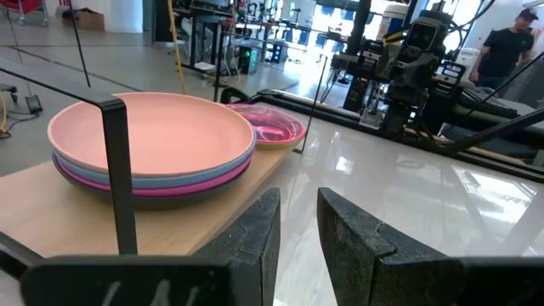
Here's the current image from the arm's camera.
Query: Depth estimate for the shelf at [59, 213], please.
Result: 0.233 m
Query: So how far is the shelf at [59, 213] from the surface at [425, 195]?
Result: 0.504 m
Query: Please compare the surface at [425, 195] and the surface at [269, 258] and say which is nearer to the camera.
Result: the surface at [269, 258]
Query: Range to the surface at [167, 141]?
Result: 0.340 m
